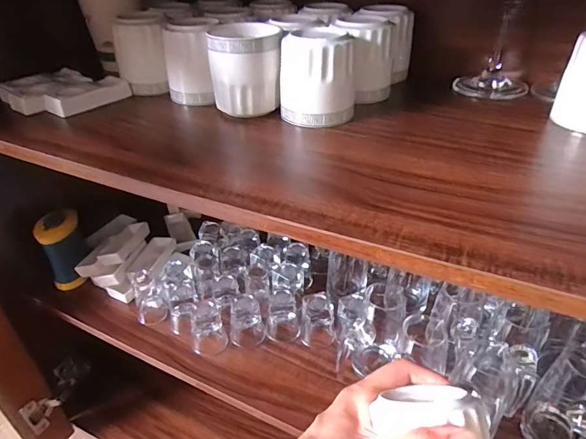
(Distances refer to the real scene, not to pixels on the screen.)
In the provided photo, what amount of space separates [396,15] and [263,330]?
1.175ft

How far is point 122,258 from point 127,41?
0.802 feet

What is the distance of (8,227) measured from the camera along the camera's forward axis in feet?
1.889

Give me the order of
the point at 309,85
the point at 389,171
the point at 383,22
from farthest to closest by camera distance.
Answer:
the point at 383,22 → the point at 309,85 → the point at 389,171

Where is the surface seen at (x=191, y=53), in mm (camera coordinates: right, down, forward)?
(-92, -150, 374)

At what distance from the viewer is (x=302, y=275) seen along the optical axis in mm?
481

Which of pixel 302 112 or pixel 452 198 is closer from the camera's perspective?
pixel 452 198

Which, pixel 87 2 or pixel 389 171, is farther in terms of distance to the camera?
pixel 87 2

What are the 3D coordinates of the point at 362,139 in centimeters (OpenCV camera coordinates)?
(5.5, -6.4, 33.5)

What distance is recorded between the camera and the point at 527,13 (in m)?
0.424

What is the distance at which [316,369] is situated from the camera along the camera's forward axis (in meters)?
0.418

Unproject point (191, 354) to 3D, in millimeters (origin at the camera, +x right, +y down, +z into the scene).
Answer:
(-110, 147, 445)

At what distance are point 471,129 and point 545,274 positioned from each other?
188 millimetres

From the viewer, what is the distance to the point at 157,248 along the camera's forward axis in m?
0.535

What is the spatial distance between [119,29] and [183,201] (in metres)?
0.230

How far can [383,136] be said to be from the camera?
0.340 metres

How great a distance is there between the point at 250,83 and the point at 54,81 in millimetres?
230

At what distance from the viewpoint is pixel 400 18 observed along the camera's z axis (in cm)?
42.0

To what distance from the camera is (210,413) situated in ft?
2.083

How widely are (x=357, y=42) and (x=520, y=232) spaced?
0.227 meters

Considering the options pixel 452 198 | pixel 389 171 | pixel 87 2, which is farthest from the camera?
pixel 87 2

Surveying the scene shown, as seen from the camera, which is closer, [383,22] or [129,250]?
[383,22]

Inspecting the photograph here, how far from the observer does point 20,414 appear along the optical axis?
20.87 inches
